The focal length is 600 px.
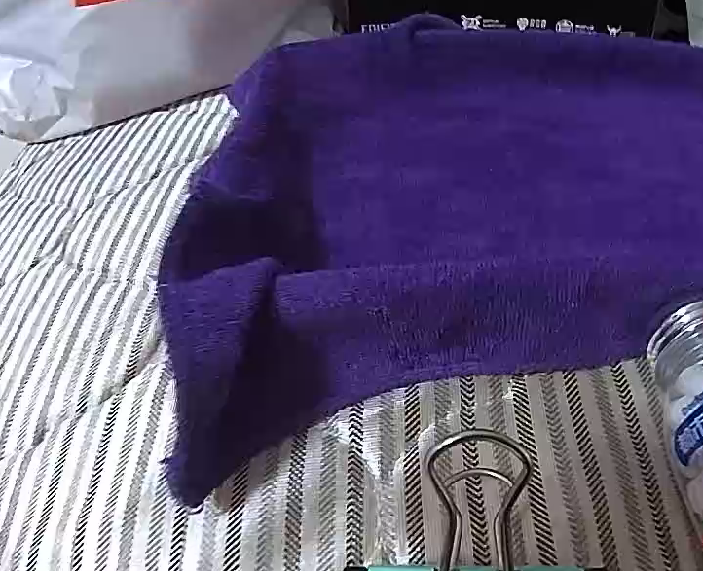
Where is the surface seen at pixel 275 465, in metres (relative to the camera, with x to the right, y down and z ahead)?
(-0.022, 0.048, 0.157)

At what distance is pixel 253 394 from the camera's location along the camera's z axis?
0.487ft

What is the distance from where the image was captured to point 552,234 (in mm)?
211

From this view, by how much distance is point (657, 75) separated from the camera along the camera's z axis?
0.30 m

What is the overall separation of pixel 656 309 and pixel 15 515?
0.20 meters

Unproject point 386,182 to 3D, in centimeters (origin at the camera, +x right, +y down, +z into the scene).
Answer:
(1.3, -4.3, 24.7)

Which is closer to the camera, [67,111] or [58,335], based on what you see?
[58,335]

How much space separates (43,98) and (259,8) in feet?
0.47

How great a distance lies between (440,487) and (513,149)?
6.66 inches

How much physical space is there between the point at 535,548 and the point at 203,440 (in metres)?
0.08

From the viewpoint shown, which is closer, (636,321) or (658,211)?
(636,321)

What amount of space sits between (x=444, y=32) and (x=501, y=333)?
21.1 cm

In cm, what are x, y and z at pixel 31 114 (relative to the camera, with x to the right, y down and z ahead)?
(-21.1, -12.2, 34.3)

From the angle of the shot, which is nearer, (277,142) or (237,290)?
(237,290)

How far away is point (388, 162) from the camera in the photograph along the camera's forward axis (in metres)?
0.26

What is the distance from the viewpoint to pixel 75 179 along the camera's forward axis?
311mm

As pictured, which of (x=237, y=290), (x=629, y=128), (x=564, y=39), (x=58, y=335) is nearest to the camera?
(x=237, y=290)

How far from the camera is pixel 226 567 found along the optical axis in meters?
0.14

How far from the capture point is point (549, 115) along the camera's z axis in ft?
0.94

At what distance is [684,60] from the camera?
0.29 meters

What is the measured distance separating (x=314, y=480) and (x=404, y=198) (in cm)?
12.4

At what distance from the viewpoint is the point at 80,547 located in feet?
0.47

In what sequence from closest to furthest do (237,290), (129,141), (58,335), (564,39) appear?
(237,290) < (58,335) < (564,39) < (129,141)
